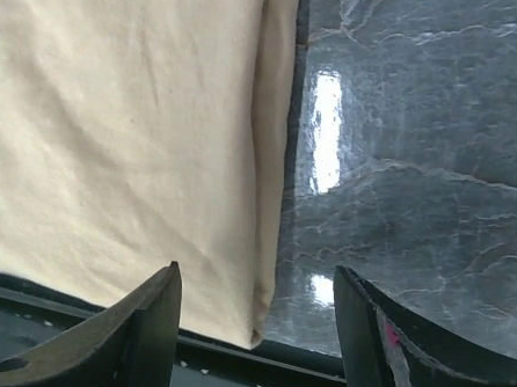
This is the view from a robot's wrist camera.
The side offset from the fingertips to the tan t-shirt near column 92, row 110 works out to 2.5 in left.
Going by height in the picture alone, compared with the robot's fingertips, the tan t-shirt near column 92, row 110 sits higher.
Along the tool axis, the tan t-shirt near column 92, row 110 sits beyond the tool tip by 2.5 in.
